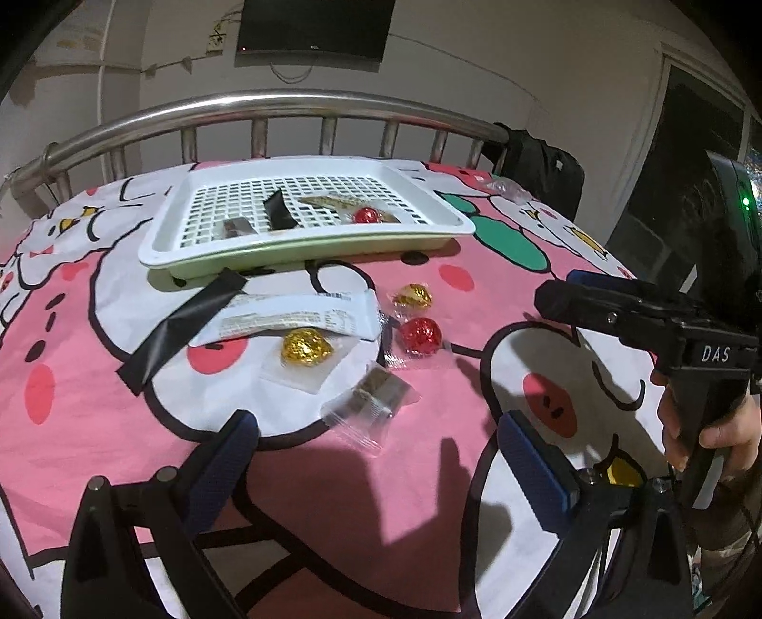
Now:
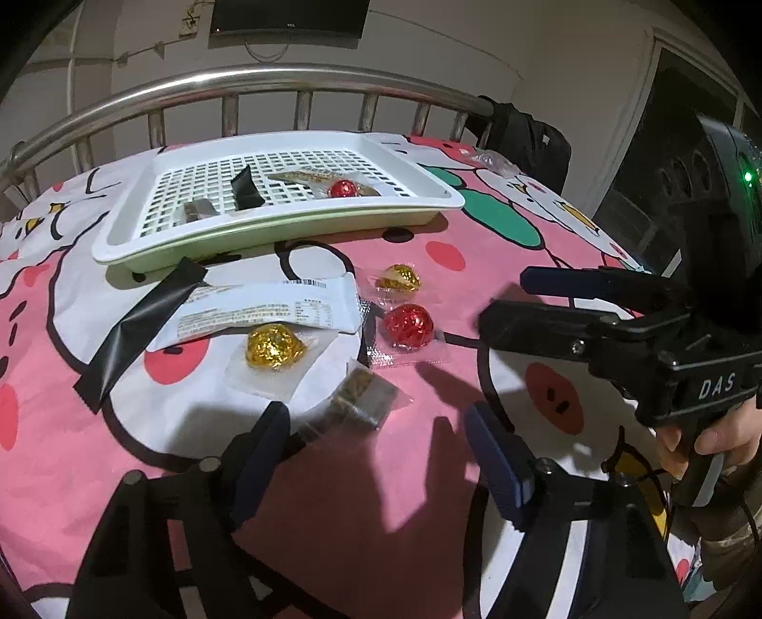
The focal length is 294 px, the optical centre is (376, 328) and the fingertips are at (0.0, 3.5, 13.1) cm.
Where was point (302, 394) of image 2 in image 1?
[328, 387]
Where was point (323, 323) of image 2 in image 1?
[347, 330]
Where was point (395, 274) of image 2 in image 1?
[410, 292]
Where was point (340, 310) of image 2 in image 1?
[362, 320]
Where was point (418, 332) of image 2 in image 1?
[429, 341]
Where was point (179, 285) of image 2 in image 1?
[222, 292]
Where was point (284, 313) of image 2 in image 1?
[315, 319]
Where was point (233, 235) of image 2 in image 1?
[269, 252]
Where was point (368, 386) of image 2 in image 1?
[384, 382]
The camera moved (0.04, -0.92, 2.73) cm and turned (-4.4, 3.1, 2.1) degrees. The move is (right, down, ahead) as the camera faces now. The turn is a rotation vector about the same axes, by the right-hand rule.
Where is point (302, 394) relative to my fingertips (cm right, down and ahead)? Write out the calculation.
Same point in image 1: (328, 387)
Lens distortion: small
Corrected for the turn = (328, 387) rotated by (4.4, -3.1, -2.1) degrees = (314, 366)
Disparity in y = 366 - 394 = -28 px
Pixels from centre = 366 - 328 = 38 px
Depth = (focal length × move down - pixels from centre × move ahead) / disparity = (294 × (-0.92) - 38 × 2.73) / (-28) = (-270.48 - 103.74) / (-28) = -374.22 / (-28) = 13.4 cm
Right of the camera ≈ -3.5 cm
Down from the camera ≈ 3.1 cm
Offset = (right, down, depth) - fingertips = (-3.5, 3.1, 13.4) - (0.0, 3.5, 13.1) = (-3.5, -0.4, 0.3) cm
Between the fingers? maybe
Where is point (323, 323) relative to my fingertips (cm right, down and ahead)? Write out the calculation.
Same point in image 1: (347, 330)
Lens distortion: small
Corrected for the turn = (347, 330) rotated by (4.4, -3.1, -2.1) degrees = (330, 309)
Disparity in y = 309 - 323 = -14 px
Pixels from centre = 309 - 328 = -19 px
Depth = (focal length × move down - pixels from centre × move ahead) / disparity = (294 × (-0.92) - (-19) × 2.73) / (-14) = (-270.48 - (-51.87)) / (-14) = -218.61 / (-14) = 15.6 cm
Right of the camera = (x - centre x) × depth / focal length = (323 - 376) × 15.6 / 294 = -2.8 cm
Down from the camera = (y - centre y) × depth / focal length = (323 - 328) × 15.6 / 294 = -0.3 cm
Offset = (right, down, depth) - fingertips = (-2.8, -0.3, 15.6) - (0.0, 3.5, 13.1) = (-2.8, -3.8, 2.5) cm
Between the fingers? no
